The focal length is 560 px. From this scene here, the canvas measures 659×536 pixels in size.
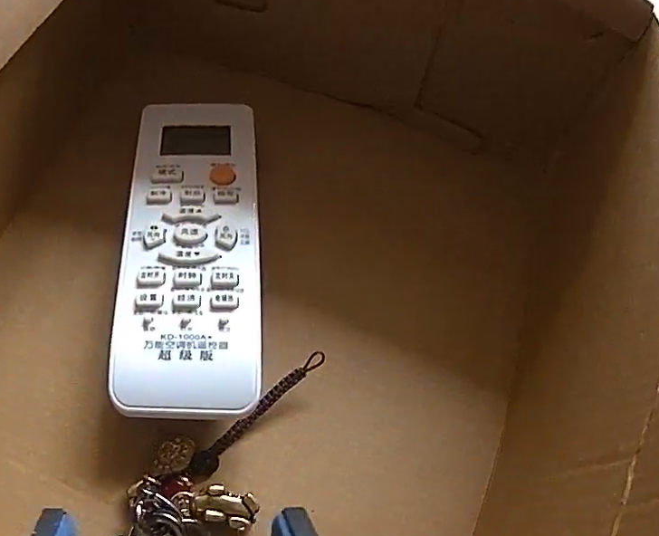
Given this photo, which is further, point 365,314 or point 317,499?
point 365,314

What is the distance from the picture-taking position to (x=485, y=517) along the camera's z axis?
17.9 centimetres

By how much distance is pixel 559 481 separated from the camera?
145mm

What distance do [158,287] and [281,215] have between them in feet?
0.214

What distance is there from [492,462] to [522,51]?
0.520 feet

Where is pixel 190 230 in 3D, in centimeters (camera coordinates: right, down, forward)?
(-4.7, -1.3, 18.8)

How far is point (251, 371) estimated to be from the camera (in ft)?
0.545

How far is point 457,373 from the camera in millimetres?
206

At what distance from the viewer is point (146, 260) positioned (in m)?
0.180

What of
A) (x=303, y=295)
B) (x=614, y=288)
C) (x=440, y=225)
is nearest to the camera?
(x=614, y=288)

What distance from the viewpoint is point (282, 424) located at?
0.185 meters

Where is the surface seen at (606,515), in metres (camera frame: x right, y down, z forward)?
(0.071, 0.054, 0.115)

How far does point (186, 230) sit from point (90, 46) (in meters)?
0.101

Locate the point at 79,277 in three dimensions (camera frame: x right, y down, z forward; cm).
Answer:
(-9.3, 0.2, 19.5)

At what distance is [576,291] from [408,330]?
0.217 ft

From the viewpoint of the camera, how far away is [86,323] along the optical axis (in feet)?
0.616

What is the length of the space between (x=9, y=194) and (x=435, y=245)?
17.2 centimetres

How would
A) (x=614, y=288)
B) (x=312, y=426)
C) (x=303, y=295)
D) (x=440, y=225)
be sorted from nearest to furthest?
(x=614, y=288) < (x=312, y=426) < (x=303, y=295) < (x=440, y=225)

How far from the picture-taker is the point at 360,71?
0.796 feet

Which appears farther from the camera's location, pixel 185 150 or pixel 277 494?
pixel 185 150

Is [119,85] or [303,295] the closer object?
[303,295]

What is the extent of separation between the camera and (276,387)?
0.184 meters

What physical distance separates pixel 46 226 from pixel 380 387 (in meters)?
0.144
